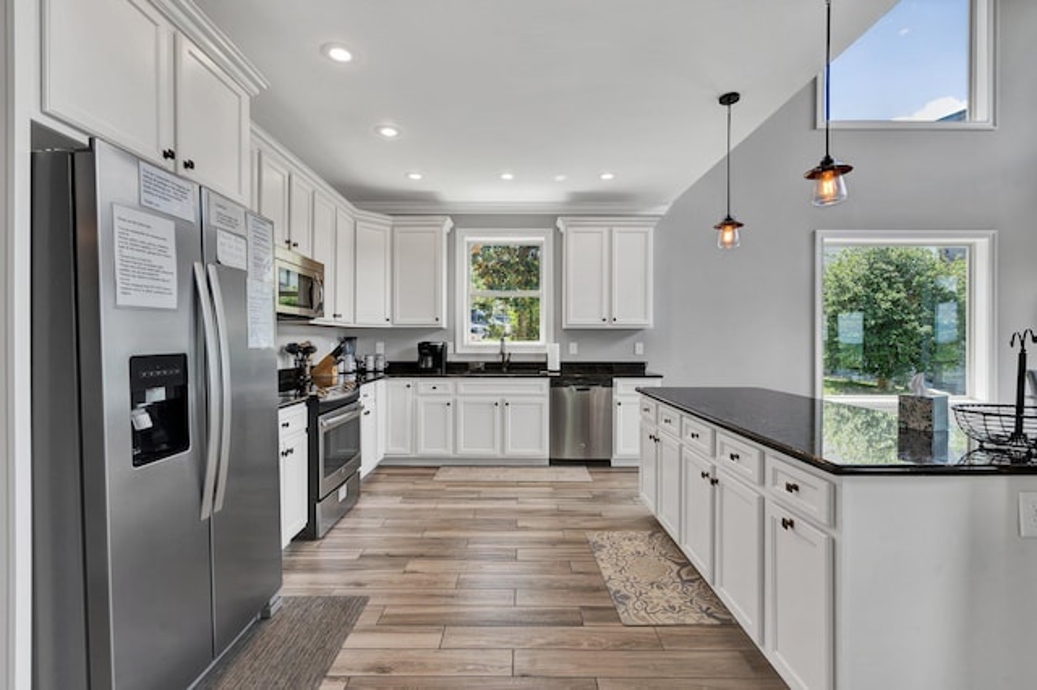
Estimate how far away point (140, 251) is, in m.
1.385
